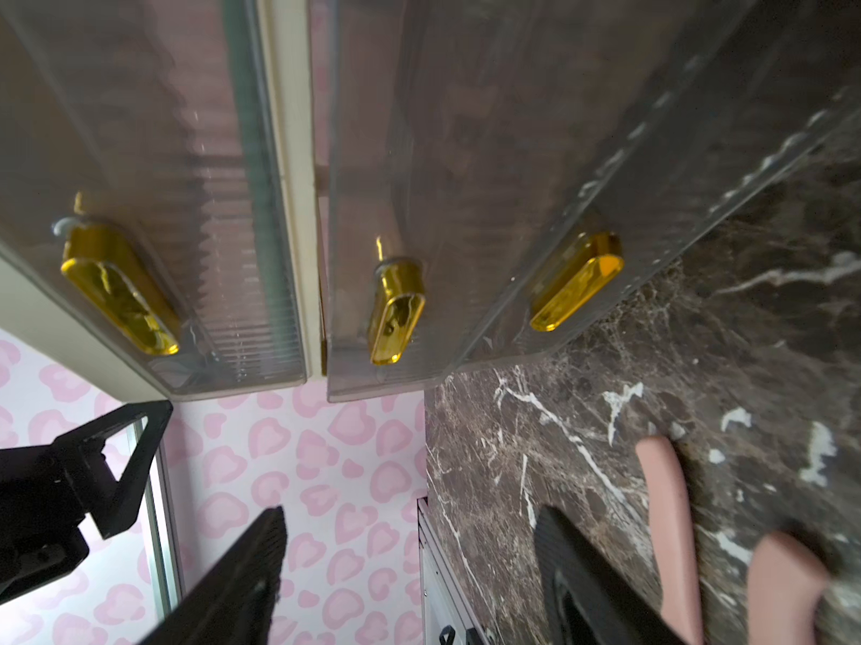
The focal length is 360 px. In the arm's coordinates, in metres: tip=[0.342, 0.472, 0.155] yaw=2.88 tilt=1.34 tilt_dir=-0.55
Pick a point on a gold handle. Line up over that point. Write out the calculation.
Gold handle: at (398, 274)
Where the gripper would land: (792, 462)
Error right in the picture ≈ -0.019 m
Error up in the picture ≈ 0.061 m
Picture right, in the arm's axes = (cos(yaw), sin(yaw)) = (cos(2.88), sin(2.88)) = (-0.966, 0.259)
Picture up, in the arm's axes = (-sin(yaw), cos(yaw)) = (-0.259, -0.966)
Move = error right * picture right + error up * picture up = -0.019 * (-0.966, 0.259) + 0.061 * (-0.259, -0.966) = (0.003, -0.064) m
Target = tip + move = (0.342, 0.472) + (0.003, -0.064) = (0.345, 0.408) m
Distance to move = sqrt(0.003^2 + (-0.064)^2) = 0.064 m
Lined up to begin with (within 0.02 m)? 0.064 >= 0.02, so no
